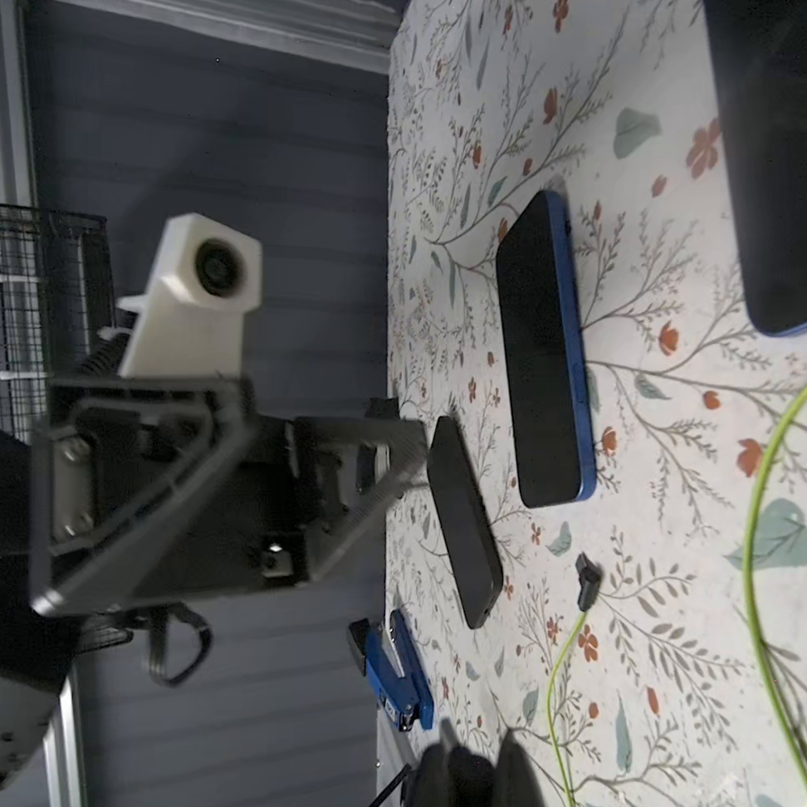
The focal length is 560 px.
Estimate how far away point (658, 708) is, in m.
0.222
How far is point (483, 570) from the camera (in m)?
0.378
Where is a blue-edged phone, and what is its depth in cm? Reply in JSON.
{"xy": [542, 343], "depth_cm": 28.5}
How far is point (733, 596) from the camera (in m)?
0.184
